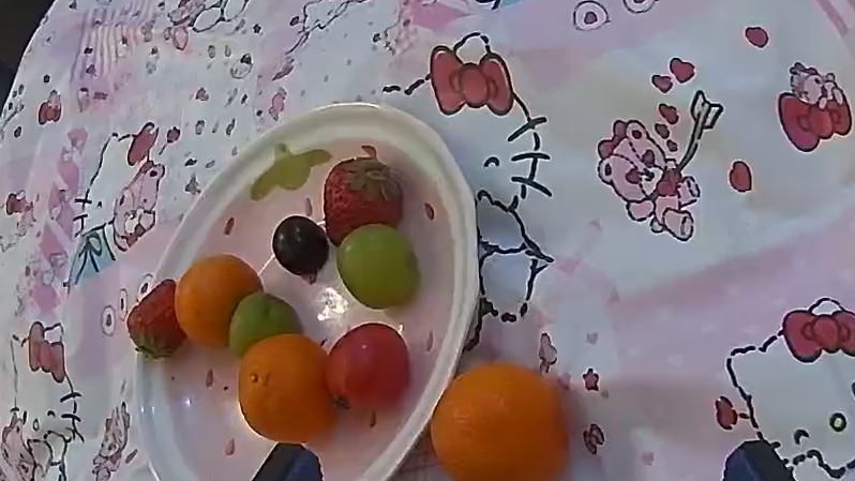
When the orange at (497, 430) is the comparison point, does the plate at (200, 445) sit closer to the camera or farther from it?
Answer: farther
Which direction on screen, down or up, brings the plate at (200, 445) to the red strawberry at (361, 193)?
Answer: up
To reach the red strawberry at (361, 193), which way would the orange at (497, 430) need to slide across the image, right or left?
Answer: left
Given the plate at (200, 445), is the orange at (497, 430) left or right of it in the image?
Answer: right
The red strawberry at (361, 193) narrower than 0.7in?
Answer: no
